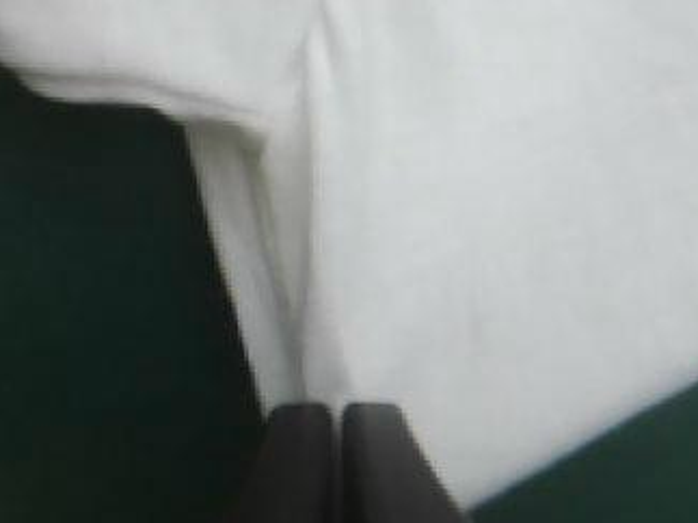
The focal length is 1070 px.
Which of the spot at (115, 57) and the spot at (454, 145) is the camera farther from?
Answer: the spot at (454, 145)
Which of the spot at (294, 206) and the spot at (649, 476) is the camera farther from?
Answer: the spot at (649, 476)
Camera distance of the T-shirt at (625, 124)?
Answer: 14.4cm
camera to the spot at (673, 57) distance pls
Answer: 14.4cm
How far does the camera sit from the spot at (441, 258)?
Answer: 13.9cm
Tell me how far into the scene the spot at (338, 256) sits, measured from the camera.
Answer: 13.2cm
Now find how far the T-shirt at (625, 124) is from the spot at (294, 206).
Answer: 4.7cm
